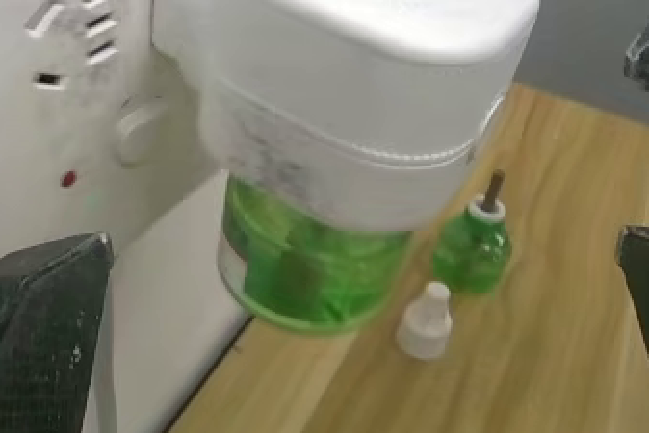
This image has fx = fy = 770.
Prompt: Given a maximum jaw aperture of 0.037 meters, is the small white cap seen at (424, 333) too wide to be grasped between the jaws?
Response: no

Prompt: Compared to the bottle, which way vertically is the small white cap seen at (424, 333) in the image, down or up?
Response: down

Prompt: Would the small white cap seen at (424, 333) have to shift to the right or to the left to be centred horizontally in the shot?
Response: left

